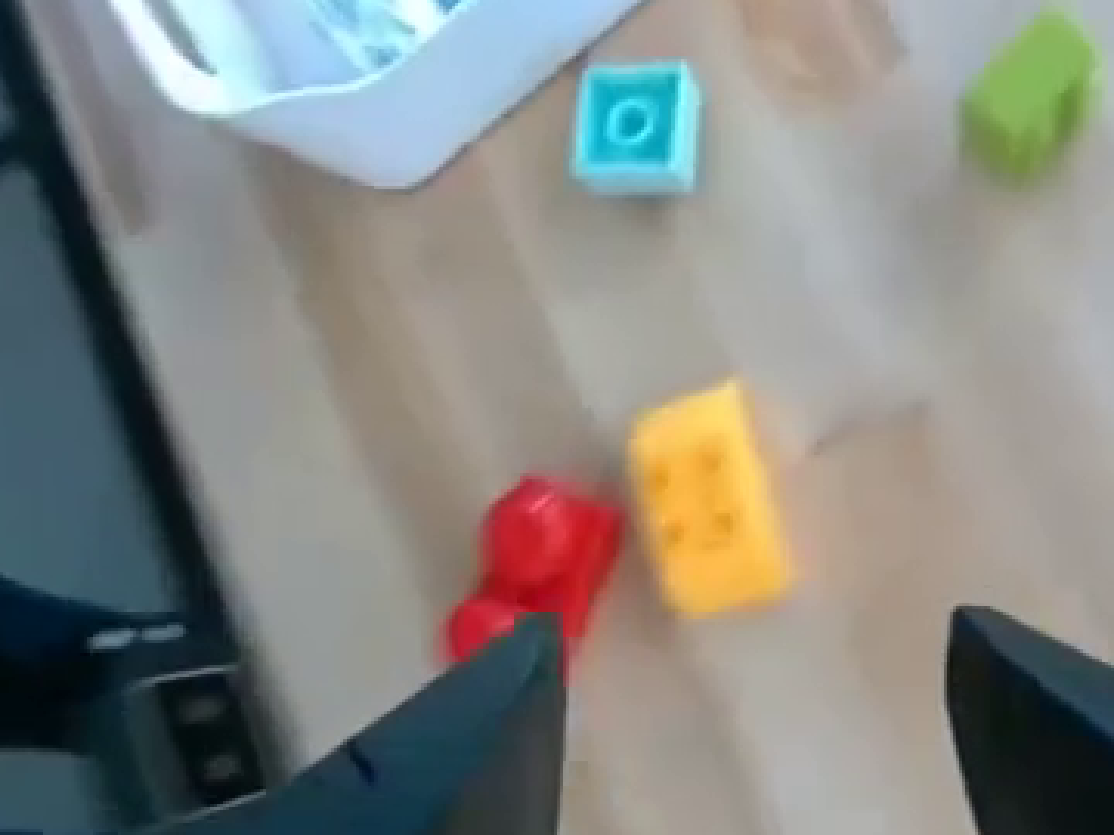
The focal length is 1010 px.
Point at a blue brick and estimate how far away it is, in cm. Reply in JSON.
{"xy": [635, 143], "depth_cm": 29.0}
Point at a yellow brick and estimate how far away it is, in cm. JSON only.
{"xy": [710, 518], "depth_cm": 28.1}
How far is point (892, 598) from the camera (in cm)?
28.4
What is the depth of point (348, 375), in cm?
33.4
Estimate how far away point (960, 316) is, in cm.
28.5
